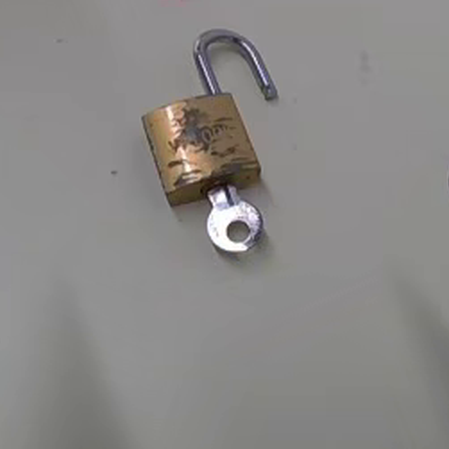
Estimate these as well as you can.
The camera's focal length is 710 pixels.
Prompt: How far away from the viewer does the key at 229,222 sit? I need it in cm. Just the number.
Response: 17.4

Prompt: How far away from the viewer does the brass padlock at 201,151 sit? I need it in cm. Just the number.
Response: 17.3

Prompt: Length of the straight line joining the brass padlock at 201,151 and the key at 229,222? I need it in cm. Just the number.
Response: 1.9

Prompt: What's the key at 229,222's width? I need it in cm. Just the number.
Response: 1.3

